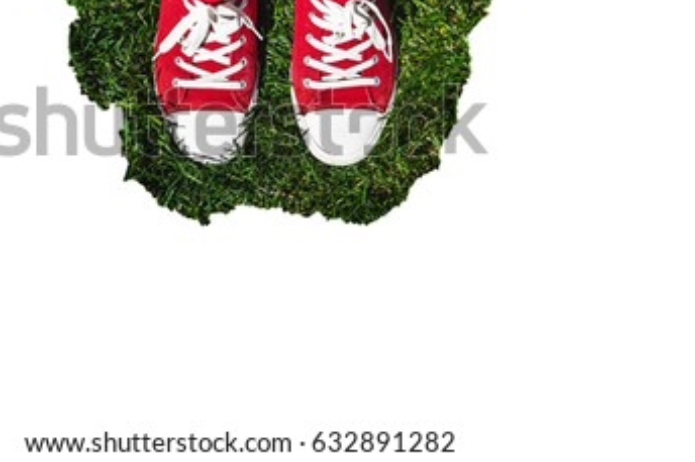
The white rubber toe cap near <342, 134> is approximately 8 cm in width.
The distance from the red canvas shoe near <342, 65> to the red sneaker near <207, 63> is 13 cm.
